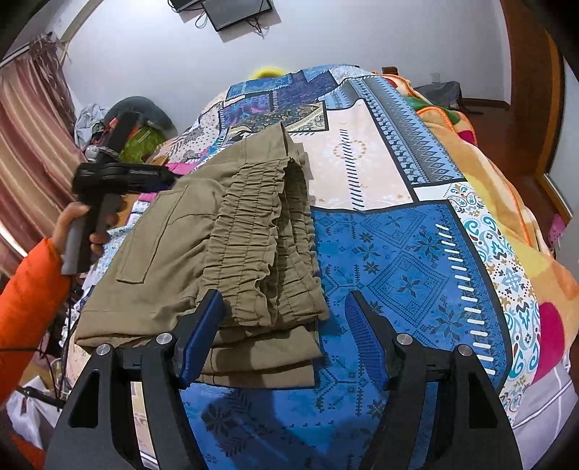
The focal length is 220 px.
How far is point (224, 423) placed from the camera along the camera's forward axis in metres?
0.10

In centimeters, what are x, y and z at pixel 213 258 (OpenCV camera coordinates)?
(-4.5, 1.2, 14.2)

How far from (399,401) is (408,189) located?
9.47 inches

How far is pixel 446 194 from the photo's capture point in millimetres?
201

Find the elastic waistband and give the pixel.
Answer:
[253,231]

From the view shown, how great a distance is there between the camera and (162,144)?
1067 mm

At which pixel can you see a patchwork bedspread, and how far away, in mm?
[405, 260], 172 mm

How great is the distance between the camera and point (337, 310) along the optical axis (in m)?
0.15

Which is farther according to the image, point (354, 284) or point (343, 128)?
point (343, 128)

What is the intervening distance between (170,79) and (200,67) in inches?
10.45

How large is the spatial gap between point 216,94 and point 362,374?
177.4cm

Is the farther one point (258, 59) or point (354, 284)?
point (258, 59)

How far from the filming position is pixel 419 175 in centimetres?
23.6

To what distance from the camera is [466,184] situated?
19.6 centimetres

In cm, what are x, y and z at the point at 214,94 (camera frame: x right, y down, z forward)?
(-50.0, -107.8, 134.3)

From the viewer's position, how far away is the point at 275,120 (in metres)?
0.41

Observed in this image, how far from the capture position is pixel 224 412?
10.1 centimetres

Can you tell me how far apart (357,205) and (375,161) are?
9.7 centimetres

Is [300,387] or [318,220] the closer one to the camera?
[300,387]
